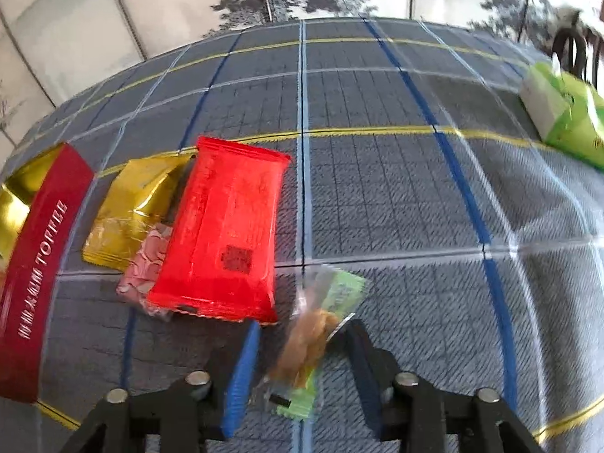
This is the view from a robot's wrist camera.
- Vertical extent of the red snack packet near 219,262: 3.3 cm
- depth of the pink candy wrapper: 12.8 cm
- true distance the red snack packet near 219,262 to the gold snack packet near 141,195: 8.7 cm
